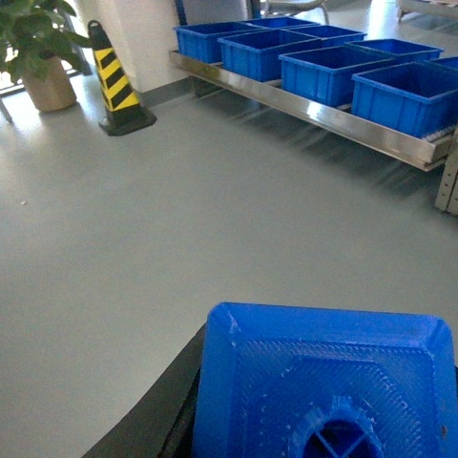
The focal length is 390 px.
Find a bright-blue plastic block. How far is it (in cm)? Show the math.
Position in the image: (323, 378)
Edge pixels: (199, 380), (456, 380)
Size in pixels = 456 - 199 = 257 px
Actual size: about 4.5 cm
Depth = focal length * actual size / size in pixels = 390 * 4.5 / 257 = 6.8 cm
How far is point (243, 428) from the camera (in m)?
0.062
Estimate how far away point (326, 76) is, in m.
1.664
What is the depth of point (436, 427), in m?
0.061
